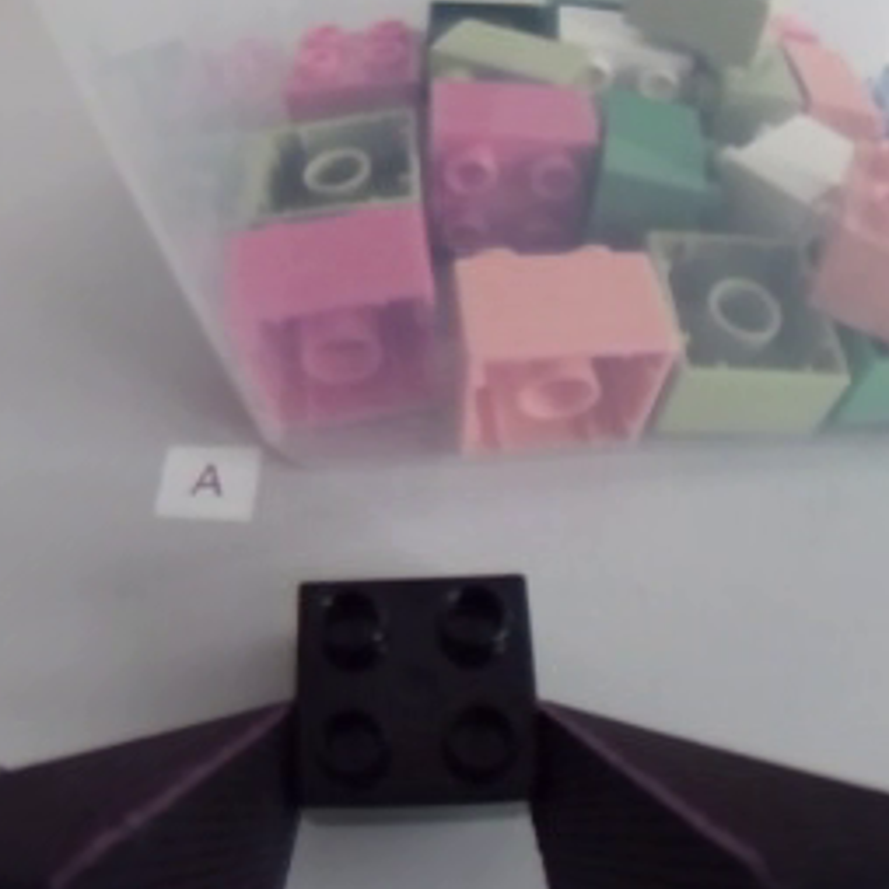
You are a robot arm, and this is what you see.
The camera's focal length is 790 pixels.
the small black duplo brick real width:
31 millimetres
